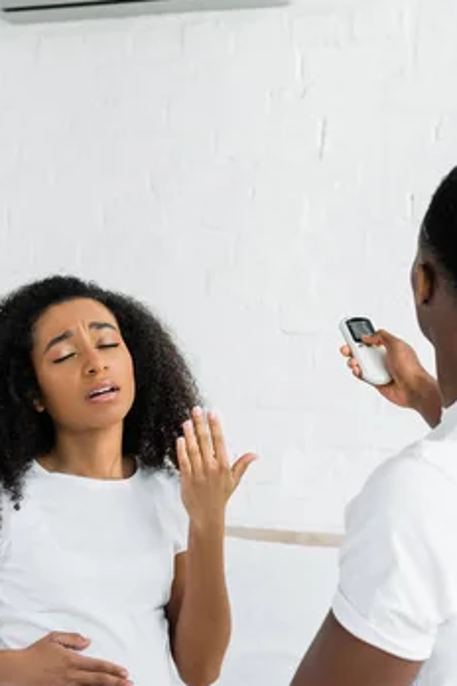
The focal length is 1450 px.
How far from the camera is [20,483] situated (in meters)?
2.15

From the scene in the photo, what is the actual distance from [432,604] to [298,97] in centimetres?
210

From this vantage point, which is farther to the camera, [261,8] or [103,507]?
[261,8]

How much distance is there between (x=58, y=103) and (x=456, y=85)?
99 centimetres

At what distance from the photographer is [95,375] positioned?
213 centimetres

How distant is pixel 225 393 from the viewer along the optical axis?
333 centimetres

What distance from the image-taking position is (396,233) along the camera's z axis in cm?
316

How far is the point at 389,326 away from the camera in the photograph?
317 centimetres

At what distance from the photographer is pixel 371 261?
3.19 meters

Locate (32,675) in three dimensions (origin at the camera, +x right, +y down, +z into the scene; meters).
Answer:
(-0.27, 0.45, 1.99)

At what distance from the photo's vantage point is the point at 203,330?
3.34 m

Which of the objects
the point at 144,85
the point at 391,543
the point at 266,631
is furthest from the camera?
the point at 144,85

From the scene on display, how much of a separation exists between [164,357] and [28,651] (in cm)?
55

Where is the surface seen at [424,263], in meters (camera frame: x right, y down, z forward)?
(0.19, -0.08, 1.43)

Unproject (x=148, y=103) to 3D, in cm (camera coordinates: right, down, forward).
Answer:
(-19, -56, 340)

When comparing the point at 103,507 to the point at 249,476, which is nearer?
the point at 103,507

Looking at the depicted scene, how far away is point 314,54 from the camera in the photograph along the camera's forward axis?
3.23m

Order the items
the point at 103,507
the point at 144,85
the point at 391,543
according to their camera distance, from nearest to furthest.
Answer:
the point at 391,543 → the point at 103,507 → the point at 144,85

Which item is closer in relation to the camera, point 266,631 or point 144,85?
point 266,631

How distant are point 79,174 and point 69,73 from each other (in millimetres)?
246

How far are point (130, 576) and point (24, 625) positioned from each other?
168mm

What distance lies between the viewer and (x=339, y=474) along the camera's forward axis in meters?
3.21

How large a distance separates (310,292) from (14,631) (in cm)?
135
